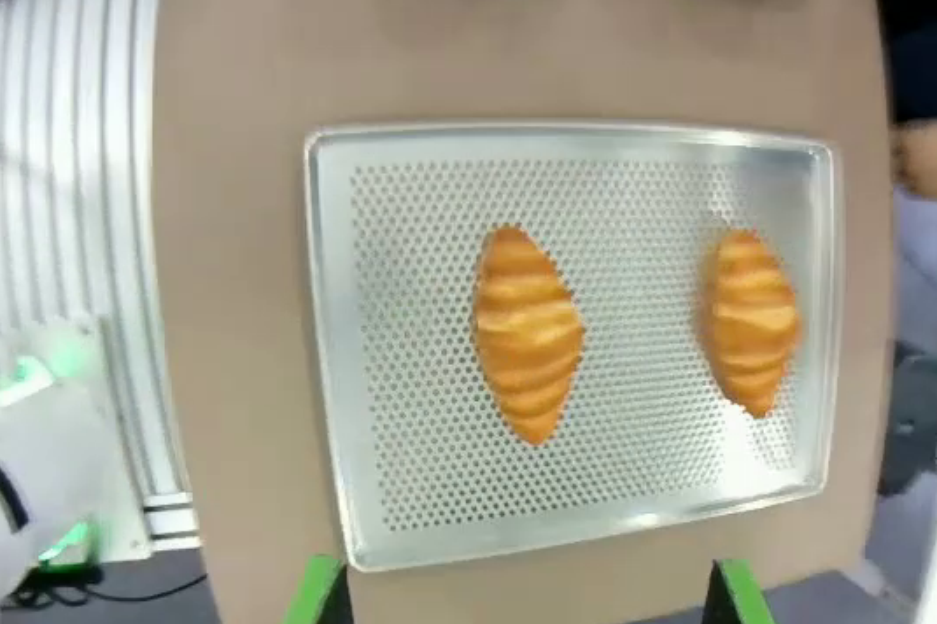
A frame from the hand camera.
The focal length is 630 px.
Prompt: After setting the jaws for the croissant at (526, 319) and then reaching for the perforated metal tray at (627, 202), is the jaw gap too narrow or too wide?
Response: too narrow

Prompt: The croissant is bigger than the perforated metal tray at (627, 202) in real life: false or true?
Response: false

